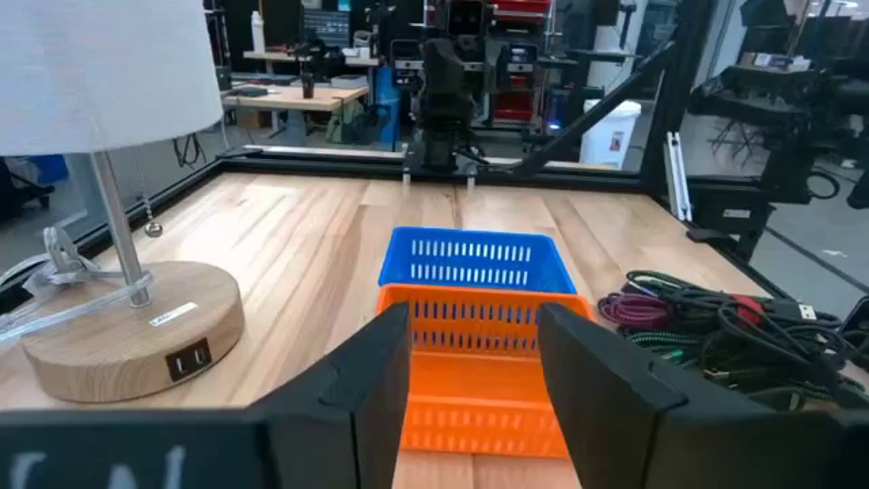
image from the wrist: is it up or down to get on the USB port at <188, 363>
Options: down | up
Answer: down
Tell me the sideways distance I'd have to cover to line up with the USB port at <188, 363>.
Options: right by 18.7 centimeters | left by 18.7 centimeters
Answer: left by 18.7 centimeters
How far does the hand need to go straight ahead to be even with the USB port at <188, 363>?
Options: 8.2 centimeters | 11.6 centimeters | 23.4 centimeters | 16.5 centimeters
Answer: 16.5 centimeters
